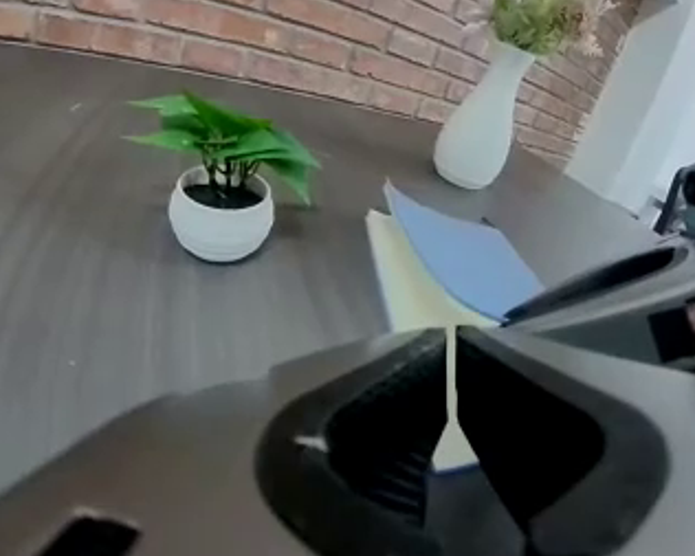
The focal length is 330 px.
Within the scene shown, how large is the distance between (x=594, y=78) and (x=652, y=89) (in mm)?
204

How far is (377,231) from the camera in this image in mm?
286

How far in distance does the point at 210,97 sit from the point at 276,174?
0.710ft

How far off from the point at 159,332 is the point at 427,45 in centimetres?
68.2

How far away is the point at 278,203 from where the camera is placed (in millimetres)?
287

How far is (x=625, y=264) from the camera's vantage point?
13.2 centimetres

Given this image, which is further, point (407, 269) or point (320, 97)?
point (320, 97)

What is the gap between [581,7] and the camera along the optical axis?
226 mm

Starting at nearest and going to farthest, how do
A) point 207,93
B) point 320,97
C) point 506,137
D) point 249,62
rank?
point 506,137
point 207,93
point 249,62
point 320,97

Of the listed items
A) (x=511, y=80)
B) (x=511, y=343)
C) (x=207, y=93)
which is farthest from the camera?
(x=207, y=93)

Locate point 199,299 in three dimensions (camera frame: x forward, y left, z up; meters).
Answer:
(0.197, 0.084, -0.015)

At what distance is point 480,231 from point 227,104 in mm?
376

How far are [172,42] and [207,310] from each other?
50.4cm

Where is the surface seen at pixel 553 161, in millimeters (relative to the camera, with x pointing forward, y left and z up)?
(958, -711, 382)

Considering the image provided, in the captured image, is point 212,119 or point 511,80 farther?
point 511,80

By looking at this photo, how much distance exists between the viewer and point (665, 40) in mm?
547

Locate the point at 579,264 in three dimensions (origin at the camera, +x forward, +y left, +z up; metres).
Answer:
(0.330, -0.264, 0.001)

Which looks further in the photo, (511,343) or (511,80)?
(511,80)

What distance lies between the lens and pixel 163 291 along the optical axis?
19.3 centimetres

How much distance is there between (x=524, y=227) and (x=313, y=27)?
1.624 ft

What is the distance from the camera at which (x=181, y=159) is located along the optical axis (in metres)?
0.293

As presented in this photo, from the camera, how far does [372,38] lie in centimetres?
52.6

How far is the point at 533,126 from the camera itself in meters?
0.814
